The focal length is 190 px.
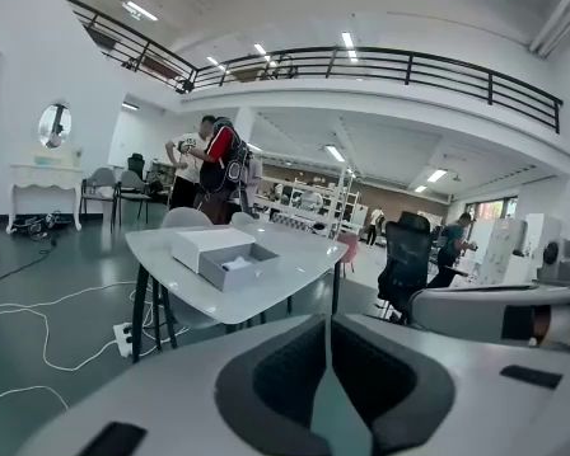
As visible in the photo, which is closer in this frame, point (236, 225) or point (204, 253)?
point (204, 253)

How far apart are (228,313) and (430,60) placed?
3.826 m

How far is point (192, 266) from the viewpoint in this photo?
0.542 metres

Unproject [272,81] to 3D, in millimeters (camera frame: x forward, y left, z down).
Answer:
(2866, 306, -2511)

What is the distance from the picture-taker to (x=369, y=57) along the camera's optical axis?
2.275m

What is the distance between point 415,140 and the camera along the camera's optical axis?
289.4 cm

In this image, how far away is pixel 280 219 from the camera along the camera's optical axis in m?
4.079

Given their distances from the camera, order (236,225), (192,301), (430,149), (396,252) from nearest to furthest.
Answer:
(192,301)
(236,225)
(396,252)
(430,149)

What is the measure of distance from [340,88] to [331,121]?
0.959m

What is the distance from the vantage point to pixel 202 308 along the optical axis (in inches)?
15.90

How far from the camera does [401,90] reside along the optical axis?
1884 mm

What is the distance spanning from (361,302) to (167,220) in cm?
210.2

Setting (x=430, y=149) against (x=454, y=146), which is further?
(x=430, y=149)

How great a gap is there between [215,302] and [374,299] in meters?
2.341

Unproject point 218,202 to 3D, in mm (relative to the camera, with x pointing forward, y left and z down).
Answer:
(1754, 613, -228)

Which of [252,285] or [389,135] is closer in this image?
[252,285]

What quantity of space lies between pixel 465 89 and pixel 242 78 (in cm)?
431.7

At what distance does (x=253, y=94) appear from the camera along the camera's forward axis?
3161mm

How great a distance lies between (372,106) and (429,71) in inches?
47.06

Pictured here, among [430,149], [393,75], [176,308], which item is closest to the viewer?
[176,308]

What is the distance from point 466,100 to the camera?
1.468 metres

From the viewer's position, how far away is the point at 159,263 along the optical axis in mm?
541

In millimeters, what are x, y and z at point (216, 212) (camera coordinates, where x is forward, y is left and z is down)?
(1770, 628, -137)
